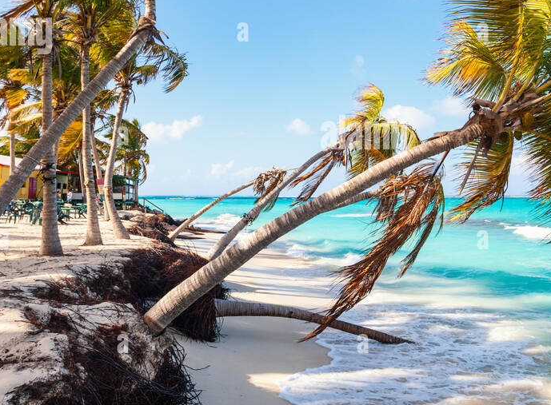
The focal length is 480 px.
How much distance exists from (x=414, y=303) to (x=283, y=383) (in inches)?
323

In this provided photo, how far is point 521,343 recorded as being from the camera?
9.71 meters

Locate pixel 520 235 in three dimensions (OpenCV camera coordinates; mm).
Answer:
(20425, 2813, 36874)

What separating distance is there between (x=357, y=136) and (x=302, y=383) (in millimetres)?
5485

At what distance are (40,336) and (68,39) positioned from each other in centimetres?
975

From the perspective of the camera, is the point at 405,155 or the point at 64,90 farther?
the point at 64,90

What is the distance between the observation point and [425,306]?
13.8 m

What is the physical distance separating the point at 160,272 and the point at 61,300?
3617mm

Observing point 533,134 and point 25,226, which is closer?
point 533,134

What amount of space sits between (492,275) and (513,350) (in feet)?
38.5

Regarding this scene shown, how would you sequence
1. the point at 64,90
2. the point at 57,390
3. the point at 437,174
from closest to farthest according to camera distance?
the point at 57,390 < the point at 437,174 < the point at 64,90

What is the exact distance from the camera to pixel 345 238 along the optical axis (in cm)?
4183

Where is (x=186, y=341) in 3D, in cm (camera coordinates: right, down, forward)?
(-132, 220, 812)

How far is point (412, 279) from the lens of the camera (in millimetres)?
19418

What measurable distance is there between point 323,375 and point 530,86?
5273 millimetres

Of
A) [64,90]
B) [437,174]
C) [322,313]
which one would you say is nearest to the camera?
[437,174]

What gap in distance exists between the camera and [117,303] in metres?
6.04

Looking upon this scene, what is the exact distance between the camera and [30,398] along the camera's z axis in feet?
13.9

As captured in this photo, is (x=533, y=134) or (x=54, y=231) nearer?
(x=533, y=134)

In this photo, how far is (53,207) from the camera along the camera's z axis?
1120cm

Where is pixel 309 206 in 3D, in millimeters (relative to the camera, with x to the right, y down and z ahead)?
(389, 38, 4965)

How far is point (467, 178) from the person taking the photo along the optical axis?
18.1 feet

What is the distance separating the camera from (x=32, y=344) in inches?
186
